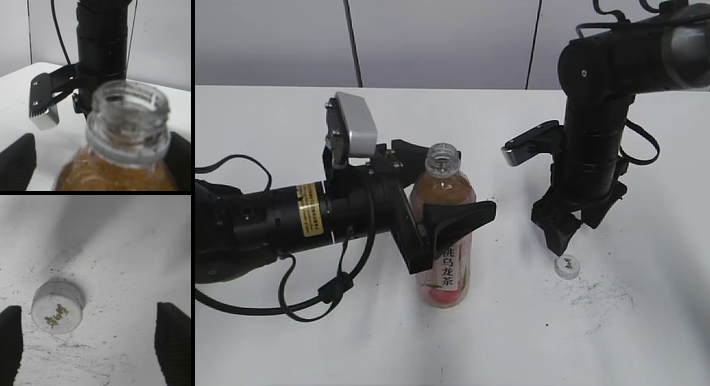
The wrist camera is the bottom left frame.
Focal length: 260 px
How much does the wrist need to advance for the fingertips to be even with the cap located at x=58, y=307, in mm? Leave out the unit. -> 20
Is the cap located at x=58, y=307 sitting left or right of the fingertips? -> left
